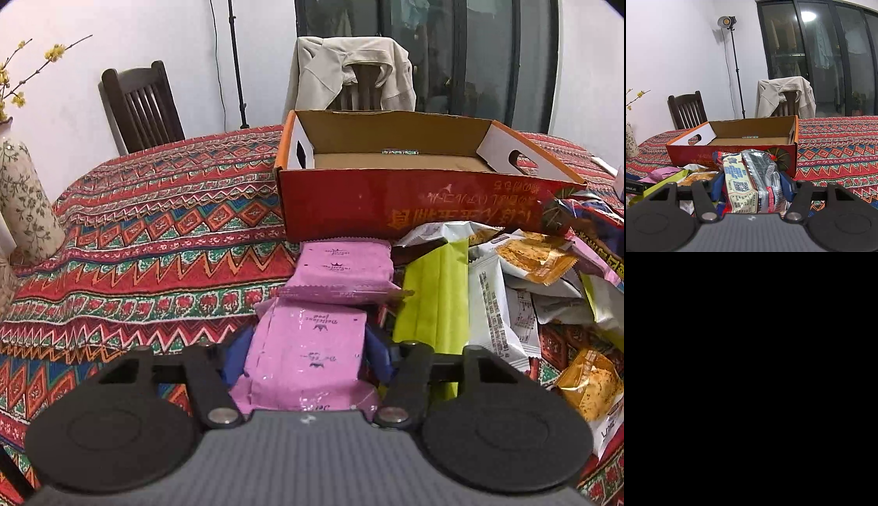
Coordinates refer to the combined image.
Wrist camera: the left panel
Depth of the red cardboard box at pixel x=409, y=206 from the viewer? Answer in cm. 23 centimeters
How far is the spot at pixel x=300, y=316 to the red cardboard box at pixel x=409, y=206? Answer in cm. 13 centimeters
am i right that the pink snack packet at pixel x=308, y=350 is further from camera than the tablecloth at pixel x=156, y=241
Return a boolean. False
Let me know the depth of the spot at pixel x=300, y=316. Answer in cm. 16 centimeters
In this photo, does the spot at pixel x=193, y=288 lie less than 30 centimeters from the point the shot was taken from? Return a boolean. True
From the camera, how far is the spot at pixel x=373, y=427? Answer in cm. 6 centimeters
